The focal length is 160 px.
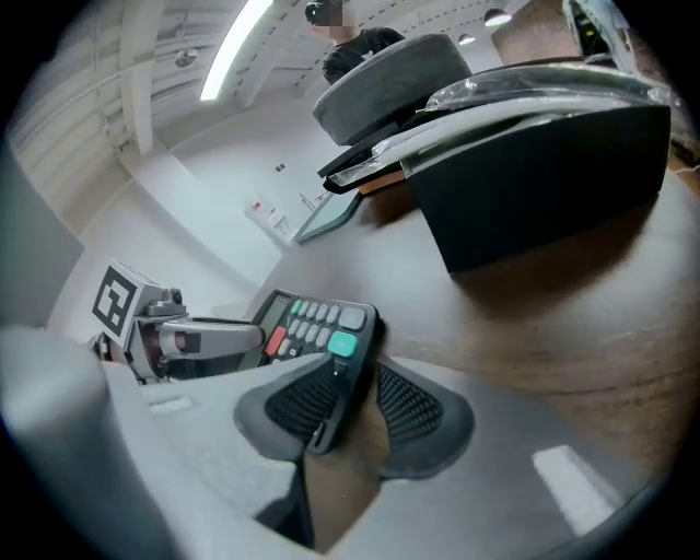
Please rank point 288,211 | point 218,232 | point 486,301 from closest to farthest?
point 486,301, point 218,232, point 288,211

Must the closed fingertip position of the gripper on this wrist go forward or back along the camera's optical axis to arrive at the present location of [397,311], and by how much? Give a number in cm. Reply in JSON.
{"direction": "forward", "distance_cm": 3.6}

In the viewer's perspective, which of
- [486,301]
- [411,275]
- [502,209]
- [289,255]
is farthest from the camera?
[289,255]

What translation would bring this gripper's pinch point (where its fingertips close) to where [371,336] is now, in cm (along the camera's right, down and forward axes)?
(2.0, -0.6, 1.8)

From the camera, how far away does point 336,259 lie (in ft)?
0.905

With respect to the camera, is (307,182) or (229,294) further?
(307,182)

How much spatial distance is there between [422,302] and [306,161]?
3647mm

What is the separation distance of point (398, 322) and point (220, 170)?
9.730ft

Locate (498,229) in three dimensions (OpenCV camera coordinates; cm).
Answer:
(9.6, -3.1, 8.7)

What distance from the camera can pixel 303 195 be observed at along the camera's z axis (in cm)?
278.3

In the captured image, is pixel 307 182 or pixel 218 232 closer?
pixel 218 232

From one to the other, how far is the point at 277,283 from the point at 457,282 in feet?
1.252

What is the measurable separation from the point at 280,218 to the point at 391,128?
235.7 cm

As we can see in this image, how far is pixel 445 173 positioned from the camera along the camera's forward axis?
0.075 metres

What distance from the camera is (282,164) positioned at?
2460 millimetres

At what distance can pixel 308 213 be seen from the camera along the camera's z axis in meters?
2.863

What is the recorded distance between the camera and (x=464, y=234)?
0.326 ft

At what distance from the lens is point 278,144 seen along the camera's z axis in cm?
235.4

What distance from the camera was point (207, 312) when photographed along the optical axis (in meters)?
1.680

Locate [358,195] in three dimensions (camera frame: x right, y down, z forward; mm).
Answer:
(9, -196, 377)

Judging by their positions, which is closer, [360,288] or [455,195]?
[455,195]

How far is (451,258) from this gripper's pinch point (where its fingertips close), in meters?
0.106

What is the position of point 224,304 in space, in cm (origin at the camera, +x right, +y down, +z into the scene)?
(-172.5, 38.5, 185.1)

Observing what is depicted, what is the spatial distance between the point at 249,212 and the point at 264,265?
78.9cm

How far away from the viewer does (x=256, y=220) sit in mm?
2105

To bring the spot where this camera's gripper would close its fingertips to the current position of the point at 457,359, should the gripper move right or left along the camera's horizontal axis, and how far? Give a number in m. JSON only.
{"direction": "right", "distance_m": 0.073}

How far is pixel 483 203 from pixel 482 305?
68mm
